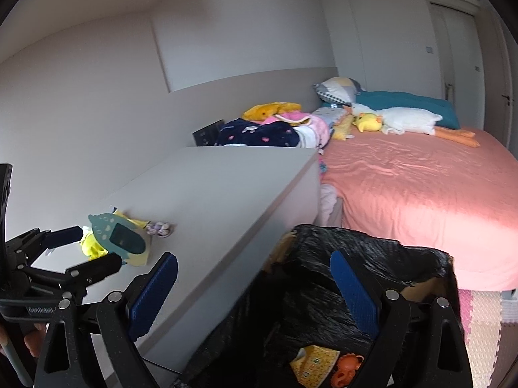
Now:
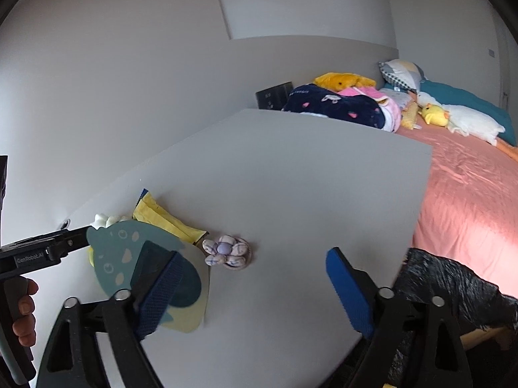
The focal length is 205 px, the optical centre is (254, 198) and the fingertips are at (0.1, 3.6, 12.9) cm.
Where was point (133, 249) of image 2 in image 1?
[111, 226]
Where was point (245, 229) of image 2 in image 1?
[171, 219]
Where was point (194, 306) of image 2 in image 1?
[142, 254]
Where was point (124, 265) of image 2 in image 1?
[106, 232]
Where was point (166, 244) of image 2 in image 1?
[128, 225]
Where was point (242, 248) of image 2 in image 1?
[166, 225]
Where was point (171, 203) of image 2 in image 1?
[132, 214]
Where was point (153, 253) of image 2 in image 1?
[120, 229]
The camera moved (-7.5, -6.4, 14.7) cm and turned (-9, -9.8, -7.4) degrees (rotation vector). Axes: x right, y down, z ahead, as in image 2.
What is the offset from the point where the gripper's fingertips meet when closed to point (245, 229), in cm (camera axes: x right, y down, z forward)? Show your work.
Same point in image 1: (171, 219)
Lens distortion: small
With the camera's turn undone = (171, 219) rotated by (9, 9.8, 7.4) degrees = (210, 178)
Disparity in y = 178 - 229 = -51 px
Pixels from centre = 178 - 198 = -20 px
Depth = (focal length * move down - pixels from centre * move ahead) / disparity = (205 * (-6.4) - (-20) * 14.7) / (-51) = (-1312 - (-294)) / (-51) = -1018 / (-51) = 20.0 cm
Right of the camera = (x - centre x) * depth / focal length = (245 - 254) * 20.0 / 205 = -0.9 cm
Down from the camera = (y - centre y) * depth / focal length = (229 - 198) * 20.0 / 205 = 3.0 cm
Offset = (right, down, depth) - fingertips = (-0.9, 3.0, 20.0) - (0.1, 3.6, 12.9) = (-1.0, -0.6, 7.1) cm
Between the fingers? no
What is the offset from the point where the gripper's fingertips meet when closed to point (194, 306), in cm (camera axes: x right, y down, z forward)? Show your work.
Same point in image 1: (142, 254)
Lens distortion: noticeable, but triangulation still works here
With the camera's turn undone = (142, 254) rotated by (9, 9.8, 7.4) degrees = (182, 207)
Disparity in y = 207 - 306 = -99 px
Pixels from centre = 207 - 198 = 9 px
Depth = (focal length * move down - pixels from centre * move ahead) / disparity = (205 * (-6.4) - 9 * 14.7) / (-99) = (-1312 - 132.3) / (-99) = -1444.3 / (-99) = 14.6 cm
Right of the camera: about -4.9 cm
Down from the camera: about 8.9 cm
Offset = (right, down, depth) - fingertips = (-4.9, 8.9, 14.6) - (0.1, 3.6, 12.9) = (-5.0, 5.3, 1.7) cm
Between the fingers? no
